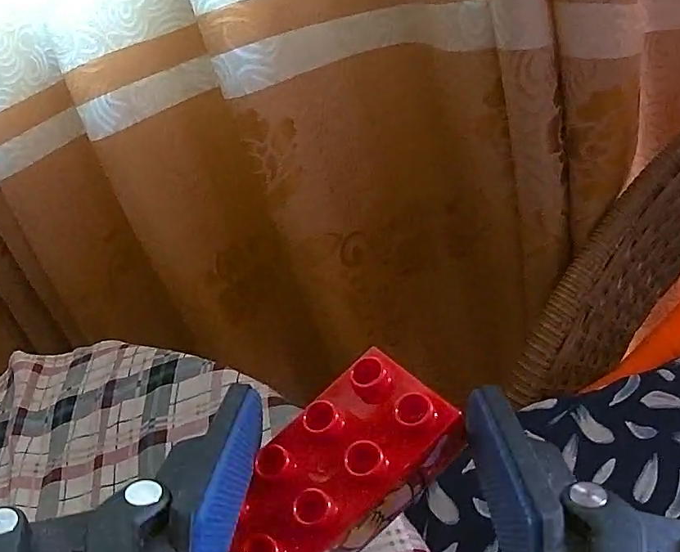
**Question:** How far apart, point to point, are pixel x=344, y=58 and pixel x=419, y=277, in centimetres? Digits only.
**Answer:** 20.5

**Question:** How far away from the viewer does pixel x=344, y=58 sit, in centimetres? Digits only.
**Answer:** 36.3

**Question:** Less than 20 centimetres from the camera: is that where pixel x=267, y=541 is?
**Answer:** Yes.

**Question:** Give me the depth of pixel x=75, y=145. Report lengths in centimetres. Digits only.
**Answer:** 45.1

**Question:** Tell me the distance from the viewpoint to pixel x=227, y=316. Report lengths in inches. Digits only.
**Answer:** 19.1

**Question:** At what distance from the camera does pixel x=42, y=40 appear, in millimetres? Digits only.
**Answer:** 408

